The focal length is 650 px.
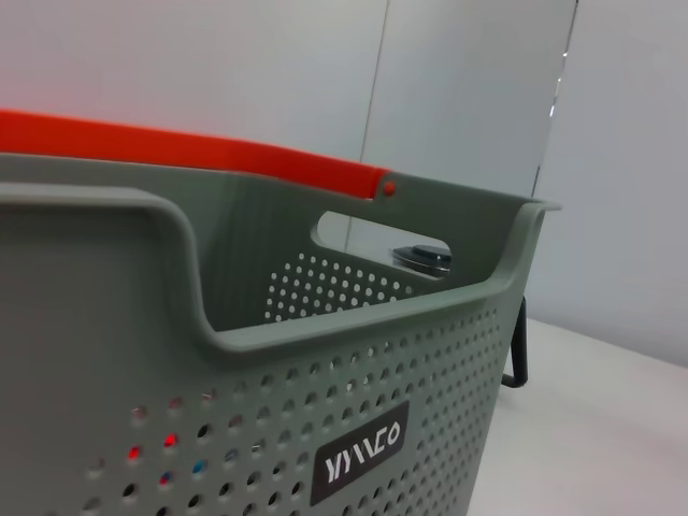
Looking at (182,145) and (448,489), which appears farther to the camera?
(182,145)

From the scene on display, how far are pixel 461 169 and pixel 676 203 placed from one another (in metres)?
0.288

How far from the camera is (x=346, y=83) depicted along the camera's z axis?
581 mm

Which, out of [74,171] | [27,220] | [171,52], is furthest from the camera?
[171,52]

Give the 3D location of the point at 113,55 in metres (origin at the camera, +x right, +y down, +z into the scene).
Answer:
(-0.139, -0.129, 0.410)

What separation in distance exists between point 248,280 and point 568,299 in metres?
0.576

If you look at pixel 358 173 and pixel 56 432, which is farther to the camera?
pixel 358 173

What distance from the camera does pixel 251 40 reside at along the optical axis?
1.601 ft

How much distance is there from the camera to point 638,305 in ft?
2.845

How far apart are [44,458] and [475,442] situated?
255mm

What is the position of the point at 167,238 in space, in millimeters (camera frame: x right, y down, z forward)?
(-37, -5, 142)

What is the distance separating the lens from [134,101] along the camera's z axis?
16.80 inches

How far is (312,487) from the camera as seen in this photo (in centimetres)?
21.7

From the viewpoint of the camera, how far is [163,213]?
13.7 cm

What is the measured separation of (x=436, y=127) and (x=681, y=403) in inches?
14.90

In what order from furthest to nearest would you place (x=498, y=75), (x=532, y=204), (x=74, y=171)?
(x=498, y=75)
(x=74, y=171)
(x=532, y=204)

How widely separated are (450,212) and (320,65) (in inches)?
8.40

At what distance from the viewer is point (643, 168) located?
0.848 metres

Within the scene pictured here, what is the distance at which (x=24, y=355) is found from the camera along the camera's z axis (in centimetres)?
13.0

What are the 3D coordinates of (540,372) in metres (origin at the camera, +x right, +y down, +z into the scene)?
(0.212, 0.115, 0.688)

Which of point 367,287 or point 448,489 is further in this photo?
point 367,287

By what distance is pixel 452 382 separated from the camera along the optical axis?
0.954 ft

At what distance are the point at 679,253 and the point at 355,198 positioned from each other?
568 millimetres
